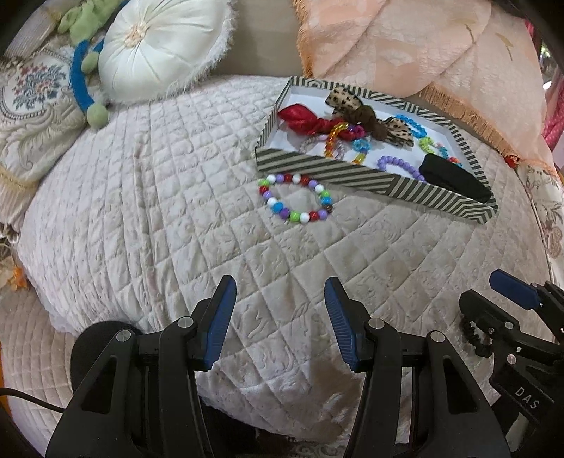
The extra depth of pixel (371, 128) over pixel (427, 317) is 3.5 in.
